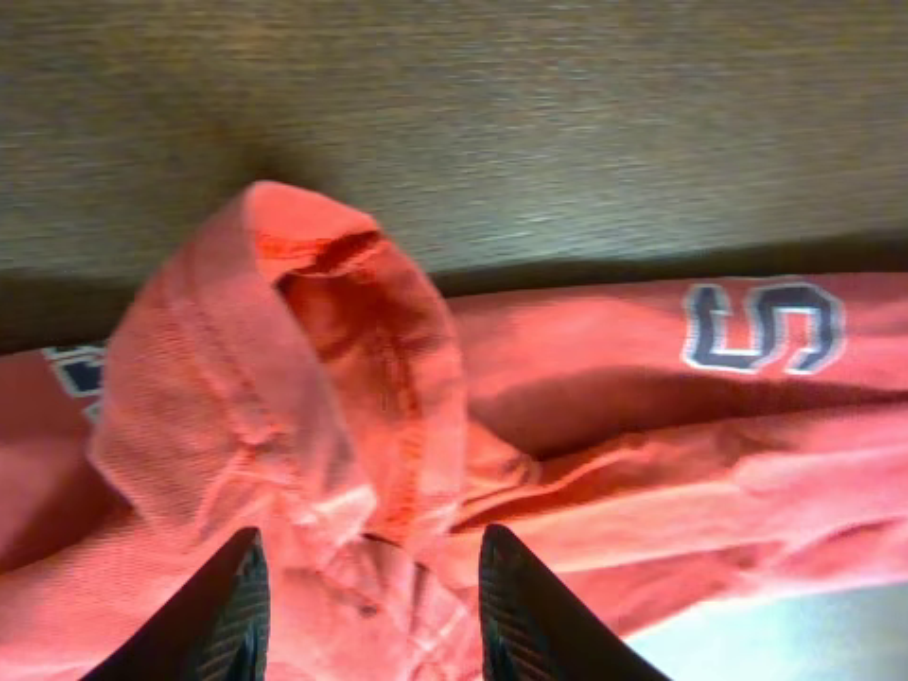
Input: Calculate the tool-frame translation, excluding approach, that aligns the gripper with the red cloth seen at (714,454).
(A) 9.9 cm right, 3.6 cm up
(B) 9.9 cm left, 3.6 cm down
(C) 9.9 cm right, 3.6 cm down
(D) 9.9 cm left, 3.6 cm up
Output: (C)
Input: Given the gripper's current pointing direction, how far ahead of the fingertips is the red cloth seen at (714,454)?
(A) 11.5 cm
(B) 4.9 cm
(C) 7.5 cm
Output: (C)
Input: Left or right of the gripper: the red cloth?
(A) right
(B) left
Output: (A)
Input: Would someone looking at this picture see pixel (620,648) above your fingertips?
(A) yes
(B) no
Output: (B)
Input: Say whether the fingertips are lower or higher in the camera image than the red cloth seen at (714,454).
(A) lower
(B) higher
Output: (A)
